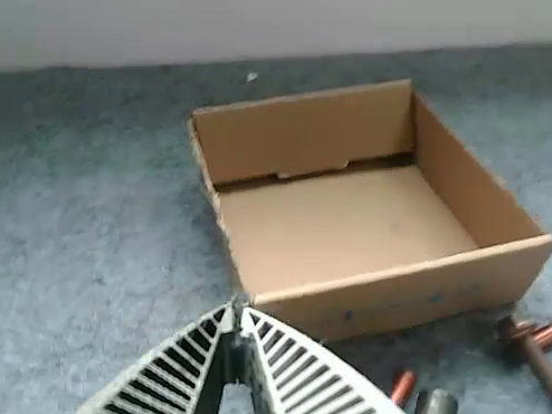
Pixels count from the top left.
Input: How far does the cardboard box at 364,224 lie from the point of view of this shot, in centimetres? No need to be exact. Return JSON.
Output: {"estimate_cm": 32}
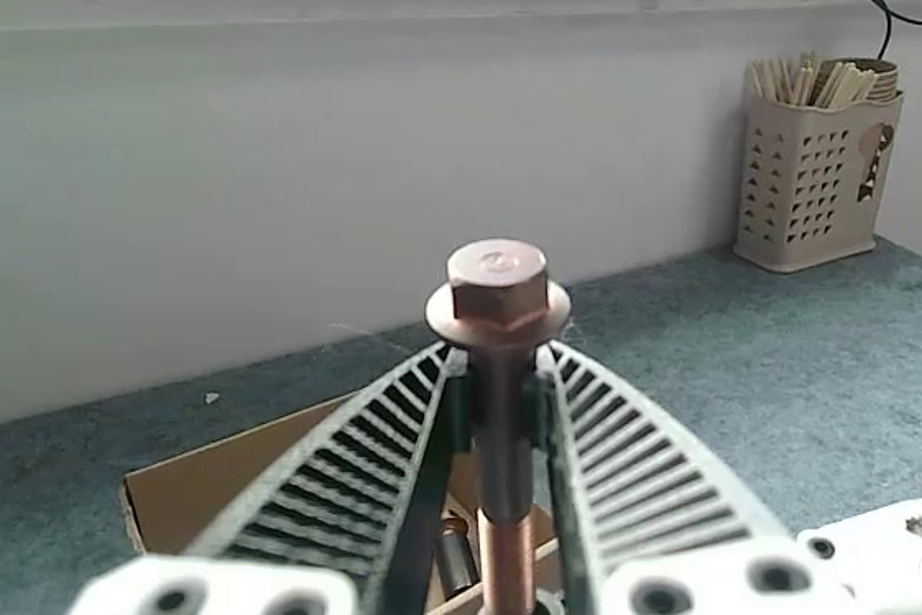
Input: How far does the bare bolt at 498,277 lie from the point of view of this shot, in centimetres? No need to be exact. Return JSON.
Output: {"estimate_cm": 11}
